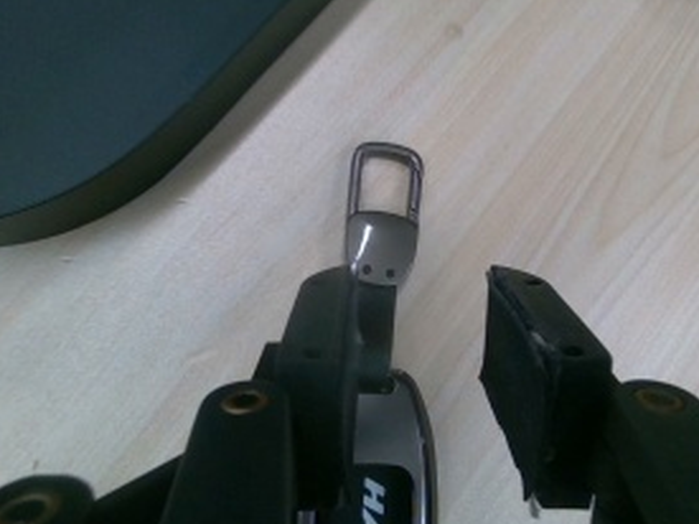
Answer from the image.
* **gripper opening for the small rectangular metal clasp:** 2.0 centimeters
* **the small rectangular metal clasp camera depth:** 16.5 centimeters
